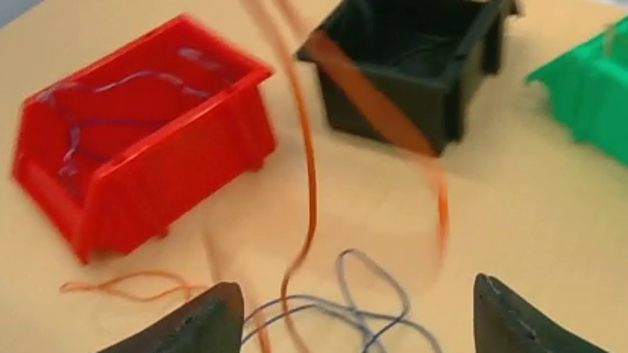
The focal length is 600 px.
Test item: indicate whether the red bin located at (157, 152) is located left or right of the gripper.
left
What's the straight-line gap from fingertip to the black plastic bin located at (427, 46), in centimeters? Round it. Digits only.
44
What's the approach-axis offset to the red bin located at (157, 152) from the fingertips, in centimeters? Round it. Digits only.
20
